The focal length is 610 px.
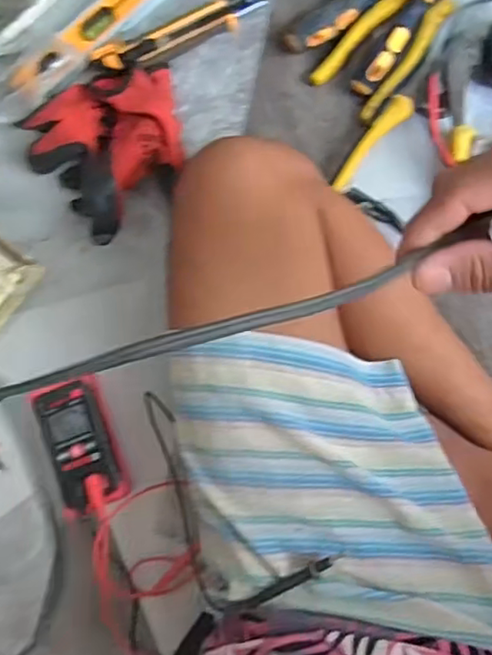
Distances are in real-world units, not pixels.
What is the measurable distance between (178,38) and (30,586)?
1.782 feet

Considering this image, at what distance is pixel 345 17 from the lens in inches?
21.45

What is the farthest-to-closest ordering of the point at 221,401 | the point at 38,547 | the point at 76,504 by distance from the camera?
the point at 38,547, the point at 76,504, the point at 221,401

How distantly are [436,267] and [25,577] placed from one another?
534 mm

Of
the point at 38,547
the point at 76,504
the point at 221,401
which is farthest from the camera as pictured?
the point at 38,547

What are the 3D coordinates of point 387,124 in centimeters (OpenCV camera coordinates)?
(13.2, -18.9, 53.8)

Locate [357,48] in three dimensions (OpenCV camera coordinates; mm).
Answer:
(109, -272, 559)

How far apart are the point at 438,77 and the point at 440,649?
45.6 cm

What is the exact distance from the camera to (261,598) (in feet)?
1.427

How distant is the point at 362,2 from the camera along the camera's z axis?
554 mm

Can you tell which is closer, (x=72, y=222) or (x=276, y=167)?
(x=276, y=167)

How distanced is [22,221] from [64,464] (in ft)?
0.760

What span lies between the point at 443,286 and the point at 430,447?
0.233m

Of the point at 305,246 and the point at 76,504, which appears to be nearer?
the point at 305,246

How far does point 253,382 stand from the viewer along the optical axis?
0.431m

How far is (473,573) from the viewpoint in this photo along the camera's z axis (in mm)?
408

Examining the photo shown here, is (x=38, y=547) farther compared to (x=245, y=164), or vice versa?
(x=38, y=547)

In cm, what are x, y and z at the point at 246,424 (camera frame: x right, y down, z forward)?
(0.2, 6.7, 43.7)

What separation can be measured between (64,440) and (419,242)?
419mm

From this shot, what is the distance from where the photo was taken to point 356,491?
42.4 cm

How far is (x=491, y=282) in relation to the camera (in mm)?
242

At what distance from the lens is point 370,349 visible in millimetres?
473

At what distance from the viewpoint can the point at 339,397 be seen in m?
0.440
